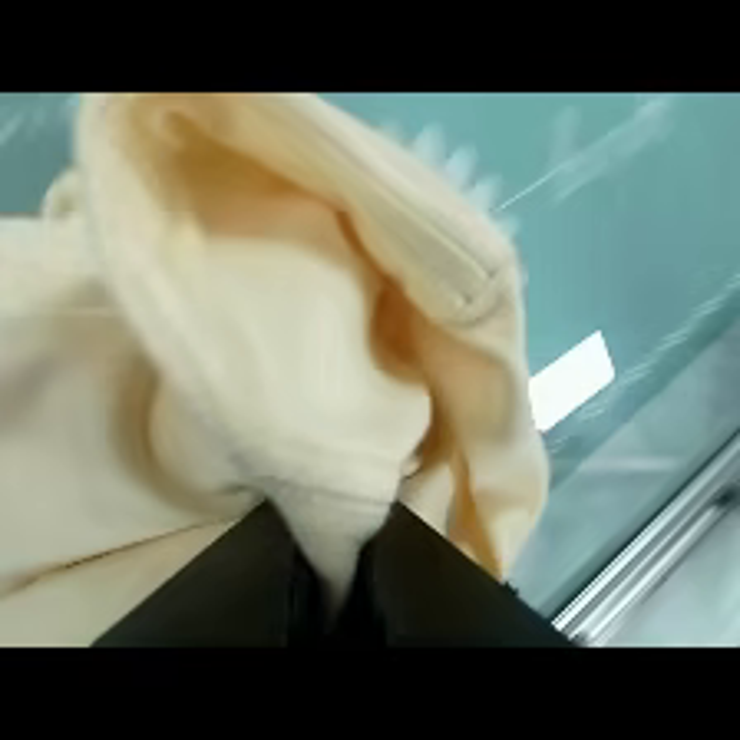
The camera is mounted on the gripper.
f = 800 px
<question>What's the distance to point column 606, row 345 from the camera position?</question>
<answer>40.2 cm</answer>
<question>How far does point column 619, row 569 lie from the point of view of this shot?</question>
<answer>41.5 cm</answer>
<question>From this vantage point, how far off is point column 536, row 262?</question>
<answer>37.4 cm</answer>
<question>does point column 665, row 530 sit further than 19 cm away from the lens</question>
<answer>Yes</answer>
